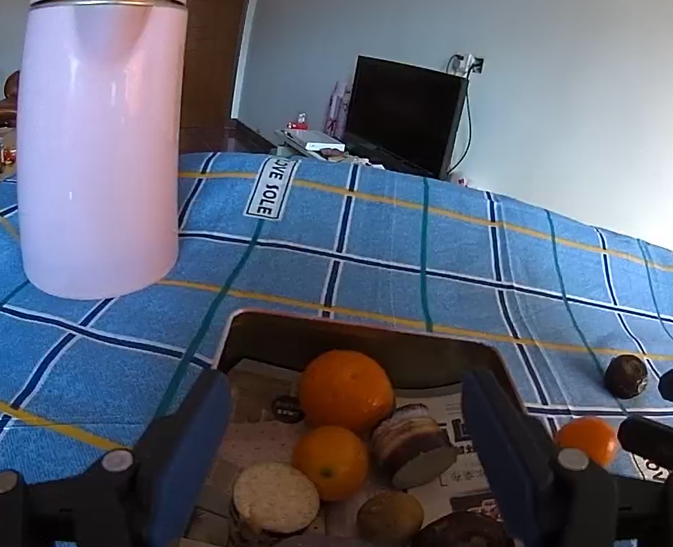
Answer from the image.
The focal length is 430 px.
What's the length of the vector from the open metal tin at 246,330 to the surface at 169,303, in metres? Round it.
0.09 m

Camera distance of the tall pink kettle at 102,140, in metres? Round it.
0.23 m

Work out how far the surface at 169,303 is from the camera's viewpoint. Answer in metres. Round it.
0.28 m

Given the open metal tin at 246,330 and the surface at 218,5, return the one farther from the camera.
the surface at 218,5

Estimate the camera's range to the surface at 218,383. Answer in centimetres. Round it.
11 cm

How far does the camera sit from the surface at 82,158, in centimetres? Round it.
22 cm

